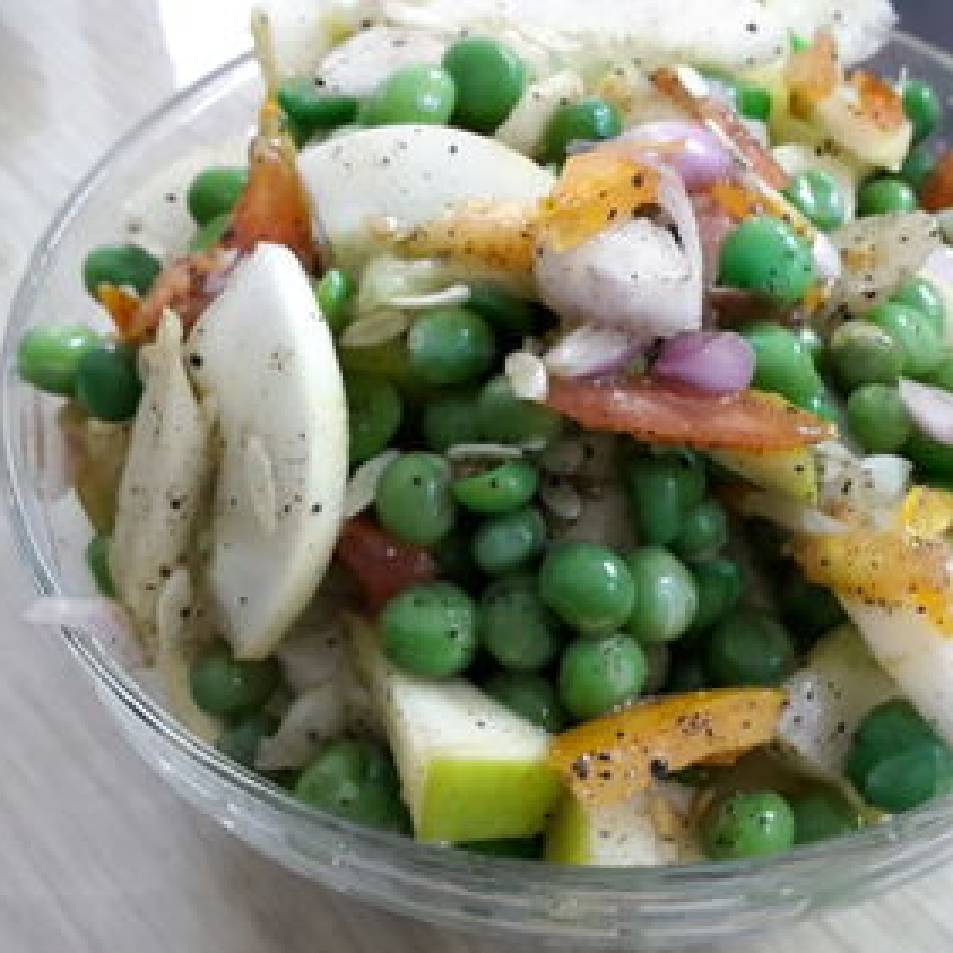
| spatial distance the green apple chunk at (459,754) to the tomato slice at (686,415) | 4 centimetres |
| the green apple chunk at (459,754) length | 3 centimetres |
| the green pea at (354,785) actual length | 1 centimetre |
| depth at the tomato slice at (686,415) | 30 centimetres |
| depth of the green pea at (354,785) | 30 centimetres |
